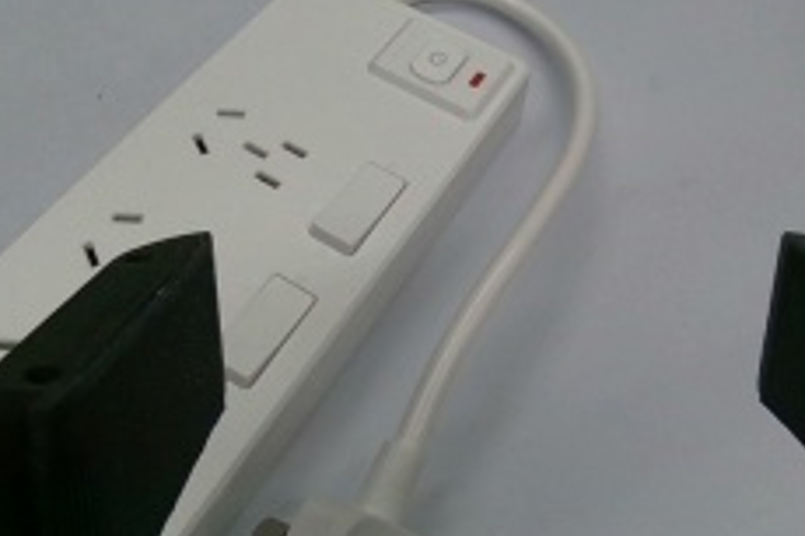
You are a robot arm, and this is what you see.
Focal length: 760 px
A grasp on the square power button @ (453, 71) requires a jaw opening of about 3.6 cm.
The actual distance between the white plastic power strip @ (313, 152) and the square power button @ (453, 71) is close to 5.1 cm.
